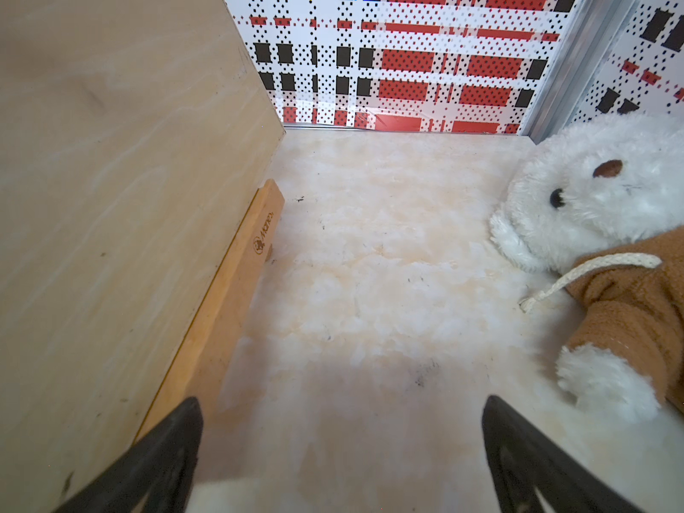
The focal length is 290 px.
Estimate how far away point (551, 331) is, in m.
0.204
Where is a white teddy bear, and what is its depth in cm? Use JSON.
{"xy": [615, 210], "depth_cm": 17.3}
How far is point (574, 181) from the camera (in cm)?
19.0
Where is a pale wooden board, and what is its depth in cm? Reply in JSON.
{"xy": [105, 132], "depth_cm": 11.7}
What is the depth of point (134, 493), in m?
0.067
